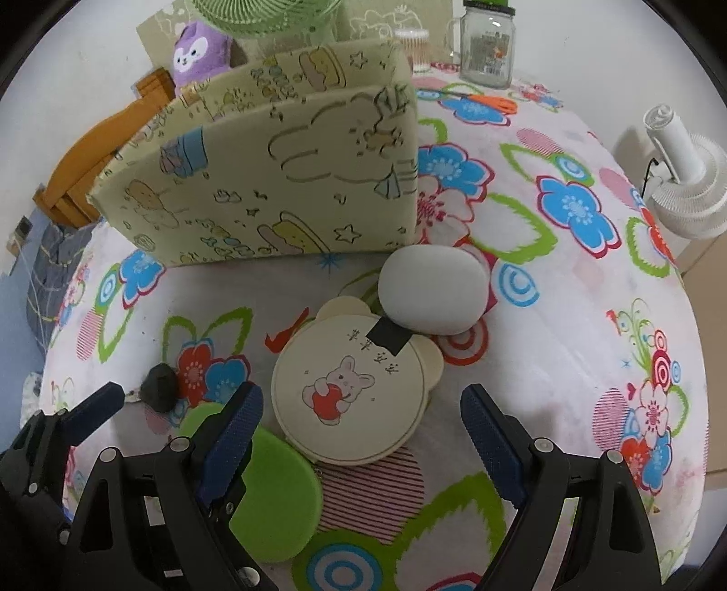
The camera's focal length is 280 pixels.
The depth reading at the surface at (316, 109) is 3 in.
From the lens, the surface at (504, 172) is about 7 in away.
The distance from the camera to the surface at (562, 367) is 5 in.
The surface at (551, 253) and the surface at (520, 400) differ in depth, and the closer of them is the surface at (520, 400).
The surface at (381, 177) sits 4 in from the camera.
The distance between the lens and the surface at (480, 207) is 7 in.
